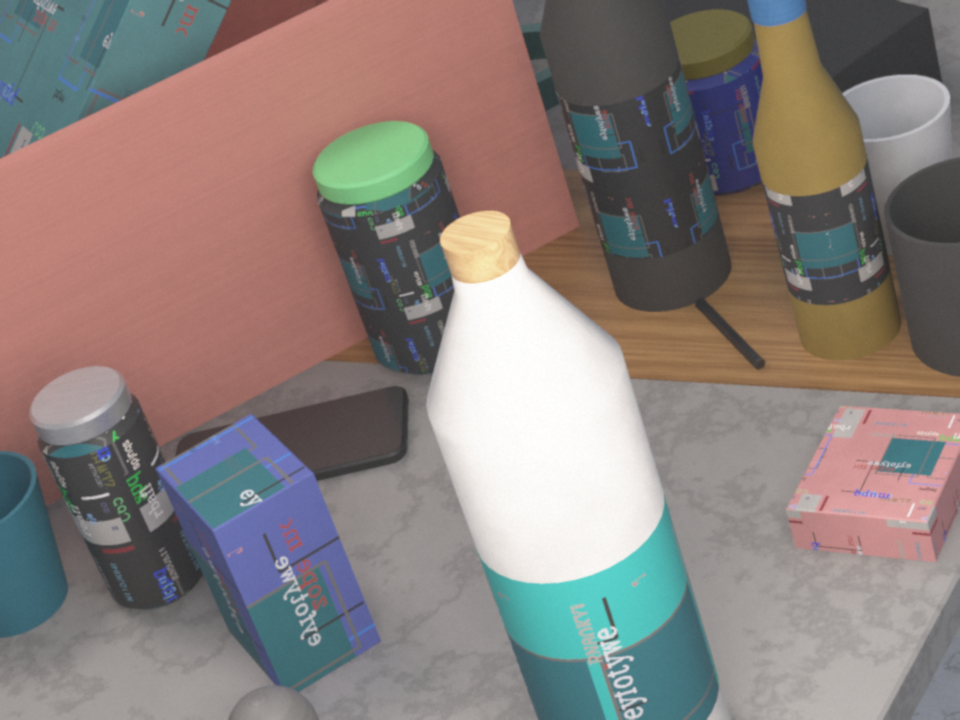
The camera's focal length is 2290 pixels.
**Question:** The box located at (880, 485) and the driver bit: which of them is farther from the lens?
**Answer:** It's the driver bit.

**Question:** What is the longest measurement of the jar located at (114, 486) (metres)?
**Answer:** 0.15 m.

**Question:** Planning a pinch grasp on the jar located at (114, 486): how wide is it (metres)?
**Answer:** Probably around 0.05 m.

